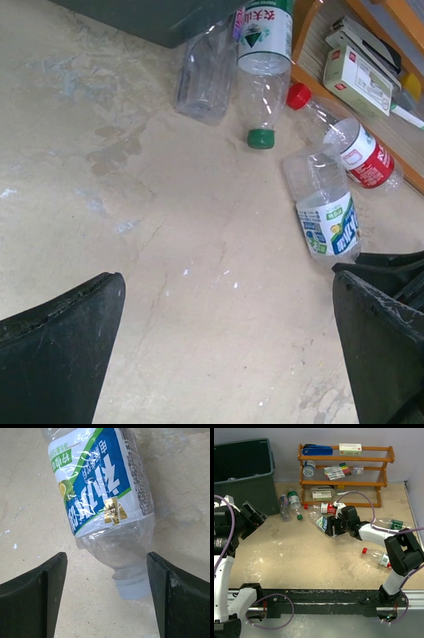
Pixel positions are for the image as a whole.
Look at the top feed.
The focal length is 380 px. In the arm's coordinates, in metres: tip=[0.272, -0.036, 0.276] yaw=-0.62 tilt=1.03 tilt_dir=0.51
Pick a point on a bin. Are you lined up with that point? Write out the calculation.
Bin: pixel (163, 15)
Spot straight below the gripper: (74, 250)
Error right in the image ≈ 0.051 m
Error up in the image ≈ 0.209 m
Image right, in the arm's axes = (cos(yaw), sin(yaw)) = (cos(-0.62), sin(-0.62)) = (0.814, -0.581)
Image up, in the arm's axes = (-sin(yaw), cos(yaw)) = (0.581, 0.814)
Move = error right × image right + error up × image up = 0.051 × (0.814, -0.581) + 0.209 × (0.581, 0.814) = (0.163, 0.140) m
Goal = tip + move = (0.272, -0.036) + (0.163, 0.140) = (0.435, 0.104) m
Length of the move = √(0.163² + 0.140²) = 0.215 m
Lined up (within 0.02 m)? 0.215 ≥ 0.02, so no
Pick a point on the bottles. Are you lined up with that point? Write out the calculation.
Bottles: pixel (327, 213)
Spot straight below the gripper: (74, 250)
Error right in the image ≈ 0.283 m
Error up in the image ≈ 0.042 m
Image right, in the arm's axes = (cos(yaw), sin(yaw)) = (cos(-0.62), sin(-0.62)) = (0.814, -0.581)
Image up, in the arm's axes = (-sin(yaw), cos(yaw)) = (0.581, 0.814)
Move = error right × image right + error up × image up = 0.283 × (0.814, -0.581) + 0.042 × (0.581, 0.814) = (0.255, -0.130) m
Goal = tip + move = (0.272, -0.036) + (0.255, -0.130) = (0.527, -0.166) m
Length of the move = √(0.255² + (-0.130)²) = 0.286 m
Lined up (within 0.02 m)? 0.286 ≥ 0.02, so no
